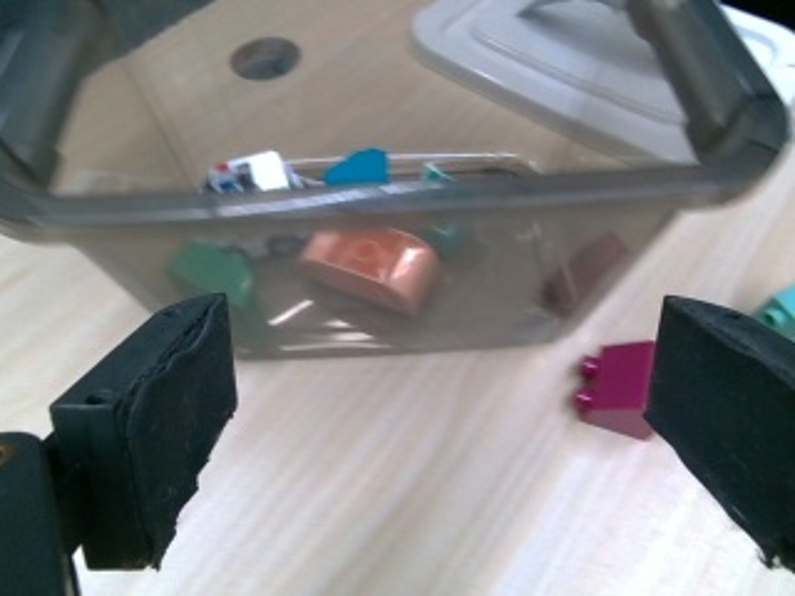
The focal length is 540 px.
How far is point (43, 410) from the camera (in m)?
0.247
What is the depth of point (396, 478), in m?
0.229
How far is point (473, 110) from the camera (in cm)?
34.7
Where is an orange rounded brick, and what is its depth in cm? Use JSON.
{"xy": [366, 264], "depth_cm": 18.6}
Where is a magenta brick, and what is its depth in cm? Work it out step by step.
Pixel: (617, 388)
Edge pixels: (611, 430), (614, 343)
Size in pixels = √((614 - 611)² + (430 - 343)²) = 87 px
Actual size ≈ 3.8 cm
Distance from the camera = focal length · actual size / size in pixels = 540 · 3.8 / 87 = 23.6 cm
